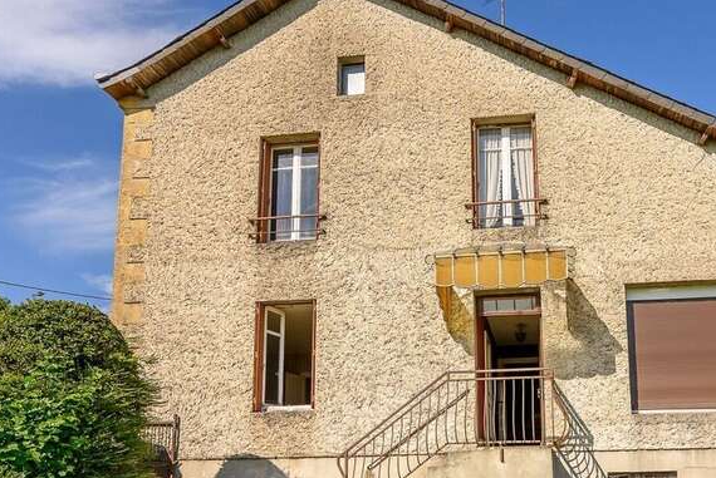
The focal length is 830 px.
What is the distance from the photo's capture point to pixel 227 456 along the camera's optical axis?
12.3 metres

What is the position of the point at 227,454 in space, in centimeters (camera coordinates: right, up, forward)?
(-182, -310, 1231)

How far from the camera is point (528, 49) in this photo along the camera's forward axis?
12.6 metres

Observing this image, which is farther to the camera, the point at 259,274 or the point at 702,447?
the point at 259,274

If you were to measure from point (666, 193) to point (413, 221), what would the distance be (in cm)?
375

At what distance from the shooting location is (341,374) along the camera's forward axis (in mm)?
12263

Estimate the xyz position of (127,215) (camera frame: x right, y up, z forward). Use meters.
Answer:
(-3.57, 0.38, 13.79)

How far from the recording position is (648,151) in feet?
38.7

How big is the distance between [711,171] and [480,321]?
158 inches

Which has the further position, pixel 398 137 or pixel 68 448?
pixel 398 137

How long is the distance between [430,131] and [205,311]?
437cm

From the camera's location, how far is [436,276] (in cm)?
1184

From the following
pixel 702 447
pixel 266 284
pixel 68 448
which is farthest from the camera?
pixel 266 284

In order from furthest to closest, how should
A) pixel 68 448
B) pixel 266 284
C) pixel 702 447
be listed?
pixel 266 284, pixel 702 447, pixel 68 448

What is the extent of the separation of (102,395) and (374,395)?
13.4 feet

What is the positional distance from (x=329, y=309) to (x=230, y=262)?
1.75 meters

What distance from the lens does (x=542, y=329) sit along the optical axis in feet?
38.0

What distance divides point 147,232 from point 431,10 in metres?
5.69

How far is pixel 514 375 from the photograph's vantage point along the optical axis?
11.1 metres

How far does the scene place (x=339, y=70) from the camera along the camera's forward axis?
44.8ft

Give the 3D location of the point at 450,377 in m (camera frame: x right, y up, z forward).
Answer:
(1.32, -1.96, 11.73)

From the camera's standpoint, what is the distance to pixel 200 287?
13.1 m
